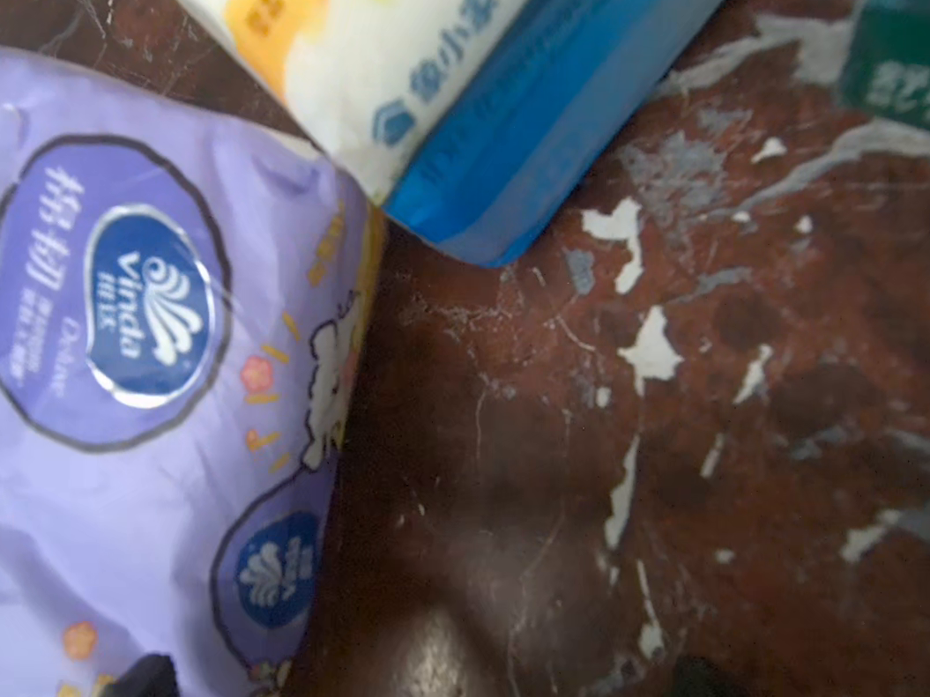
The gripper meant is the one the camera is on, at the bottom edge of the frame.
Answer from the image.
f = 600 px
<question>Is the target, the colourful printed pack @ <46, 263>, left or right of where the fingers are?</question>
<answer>left</answer>
